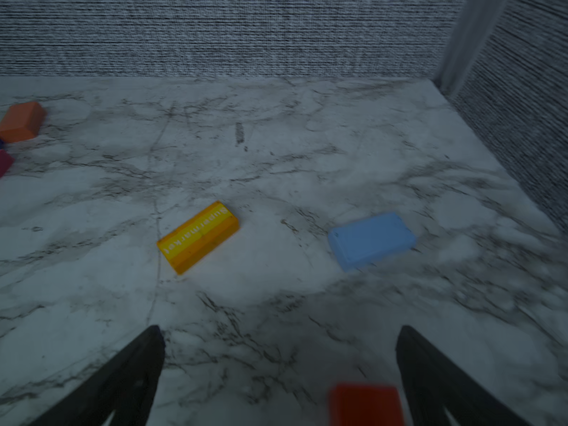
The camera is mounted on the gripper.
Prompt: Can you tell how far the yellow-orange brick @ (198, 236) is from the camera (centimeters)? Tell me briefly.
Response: 18.2 cm, roughly.

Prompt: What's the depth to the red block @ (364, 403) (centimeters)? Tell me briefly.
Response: About 11.0 cm.

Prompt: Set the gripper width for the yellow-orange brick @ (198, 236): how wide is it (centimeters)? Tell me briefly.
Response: I'd estimate 3.0 cm.

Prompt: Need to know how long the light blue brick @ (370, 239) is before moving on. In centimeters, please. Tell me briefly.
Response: Somewhere around 6.1 cm.

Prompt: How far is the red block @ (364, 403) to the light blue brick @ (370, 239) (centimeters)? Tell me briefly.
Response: Looks like 9.9 cm.

